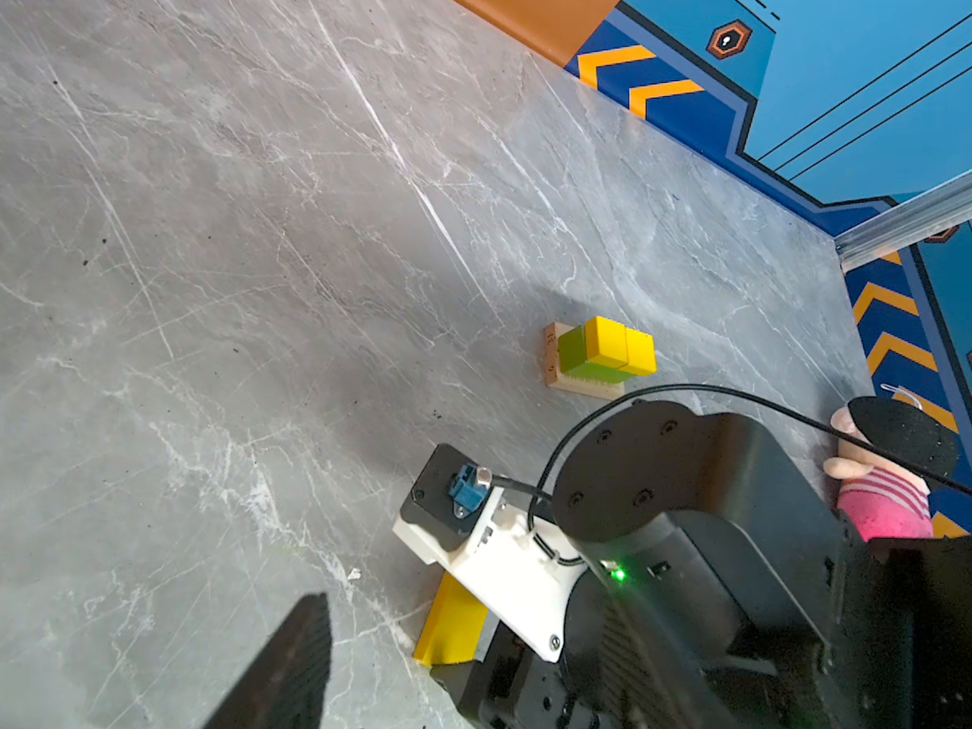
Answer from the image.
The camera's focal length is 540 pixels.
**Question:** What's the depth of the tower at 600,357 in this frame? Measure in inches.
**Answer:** 15.7 in

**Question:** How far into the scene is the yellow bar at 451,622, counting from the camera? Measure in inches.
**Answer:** 12.5 in

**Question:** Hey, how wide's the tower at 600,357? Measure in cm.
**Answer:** 8.7 cm

